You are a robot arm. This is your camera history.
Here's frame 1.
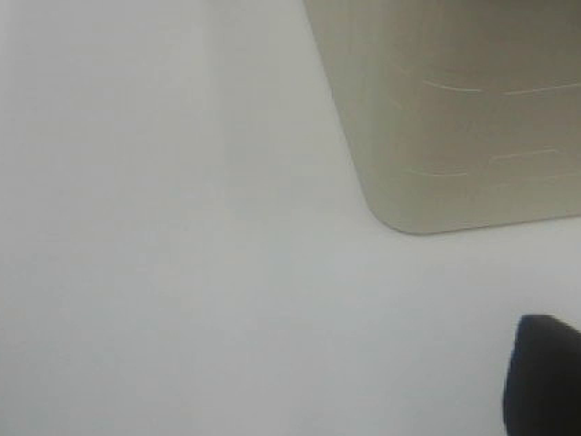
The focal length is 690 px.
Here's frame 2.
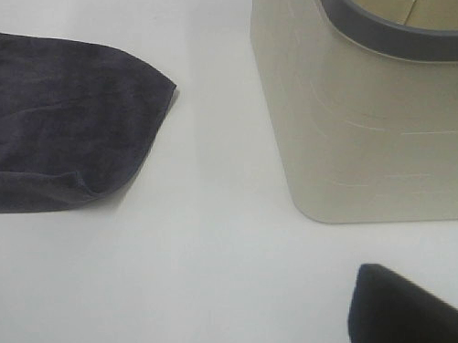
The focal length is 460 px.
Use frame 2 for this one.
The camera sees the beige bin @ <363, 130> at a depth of 313 mm.
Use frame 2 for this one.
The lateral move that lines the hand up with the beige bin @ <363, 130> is 135 mm right.
